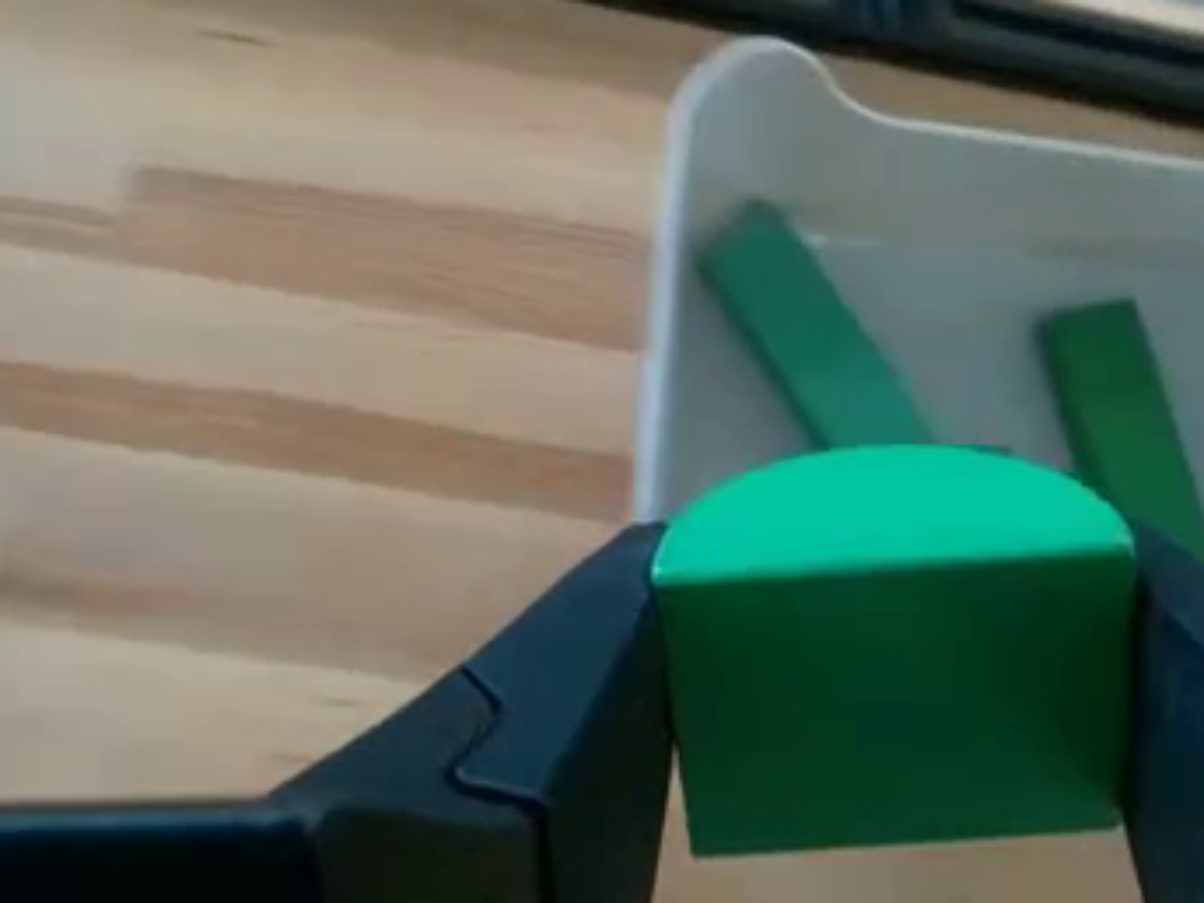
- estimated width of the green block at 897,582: 3.6cm
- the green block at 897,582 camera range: 8.6cm
